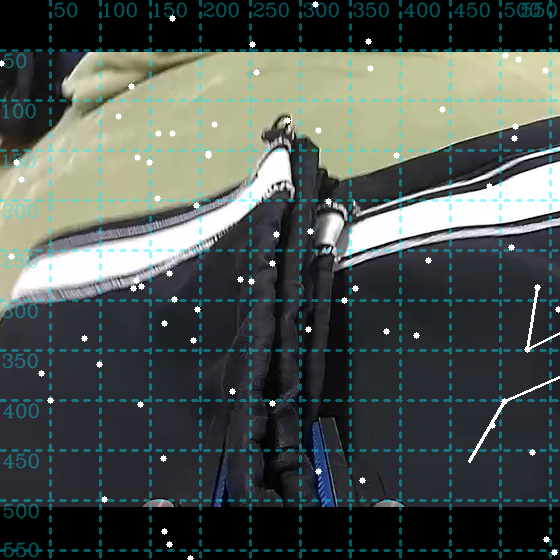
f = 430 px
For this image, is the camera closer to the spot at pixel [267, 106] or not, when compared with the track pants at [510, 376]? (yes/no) no
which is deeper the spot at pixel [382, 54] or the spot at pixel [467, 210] the spot at pixel [382, 54]
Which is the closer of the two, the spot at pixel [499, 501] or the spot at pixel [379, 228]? the spot at pixel [499, 501]
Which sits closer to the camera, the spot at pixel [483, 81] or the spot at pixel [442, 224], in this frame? the spot at pixel [442, 224]
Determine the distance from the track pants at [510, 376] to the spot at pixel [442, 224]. 8.6 centimetres
